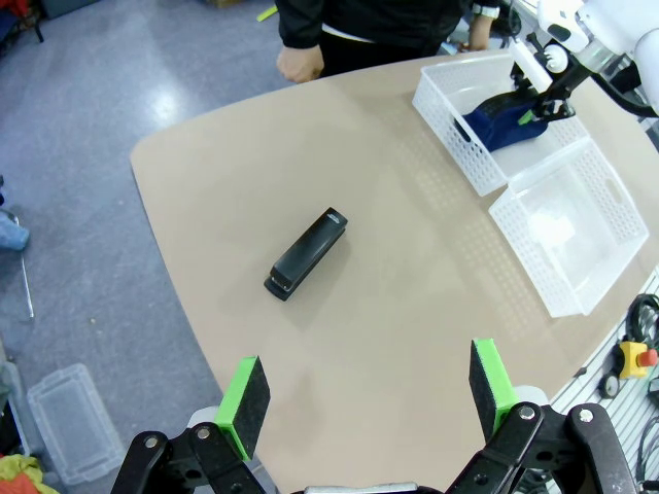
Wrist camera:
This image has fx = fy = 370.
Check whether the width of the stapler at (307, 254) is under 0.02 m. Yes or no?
No.
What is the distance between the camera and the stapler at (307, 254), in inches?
About 15.5 in.
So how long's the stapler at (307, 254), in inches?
About 4.7 in.
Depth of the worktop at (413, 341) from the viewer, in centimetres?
About 43.9 cm.
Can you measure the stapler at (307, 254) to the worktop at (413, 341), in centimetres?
About 17.0 cm.
